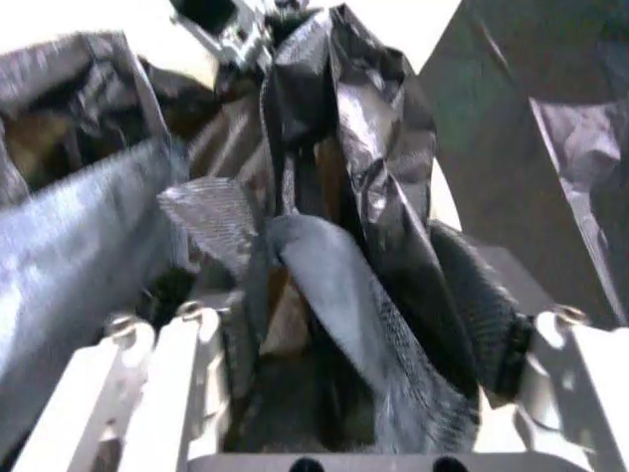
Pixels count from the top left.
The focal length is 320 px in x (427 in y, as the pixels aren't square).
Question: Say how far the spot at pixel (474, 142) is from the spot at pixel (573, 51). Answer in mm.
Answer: 103 mm

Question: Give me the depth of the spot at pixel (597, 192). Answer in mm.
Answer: 243 mm

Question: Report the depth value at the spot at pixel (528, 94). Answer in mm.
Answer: 303 mm

